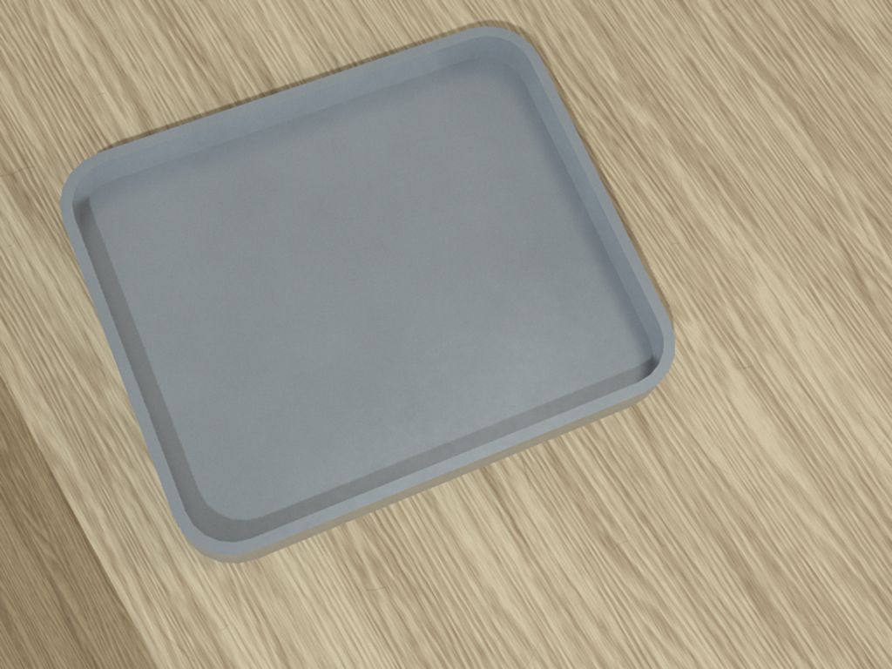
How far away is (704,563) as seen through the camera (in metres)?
0.622

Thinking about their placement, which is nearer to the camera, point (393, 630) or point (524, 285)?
point (393, 630)

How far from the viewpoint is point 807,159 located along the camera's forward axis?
69.1cm

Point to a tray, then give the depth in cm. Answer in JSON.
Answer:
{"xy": [362, 289], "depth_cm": 64.4}

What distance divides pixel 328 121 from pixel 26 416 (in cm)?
20.2

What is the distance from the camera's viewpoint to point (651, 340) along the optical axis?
647mm

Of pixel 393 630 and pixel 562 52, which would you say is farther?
pixel 562 52

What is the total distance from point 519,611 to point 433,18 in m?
0.303

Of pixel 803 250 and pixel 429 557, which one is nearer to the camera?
pixel 429 557

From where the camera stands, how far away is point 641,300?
64.1 centimetres

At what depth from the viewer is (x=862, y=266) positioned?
67.6 cm

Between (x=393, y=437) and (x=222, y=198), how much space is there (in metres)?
0.143

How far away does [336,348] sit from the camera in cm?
63.4

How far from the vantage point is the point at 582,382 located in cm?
64.0

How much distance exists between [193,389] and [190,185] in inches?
4.01

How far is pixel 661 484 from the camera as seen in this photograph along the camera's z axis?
631mm

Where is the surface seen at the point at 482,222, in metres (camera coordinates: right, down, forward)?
(0.018, -0.055, 0.660)

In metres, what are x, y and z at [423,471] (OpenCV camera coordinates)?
(-0.010, 0.061, 0.598)
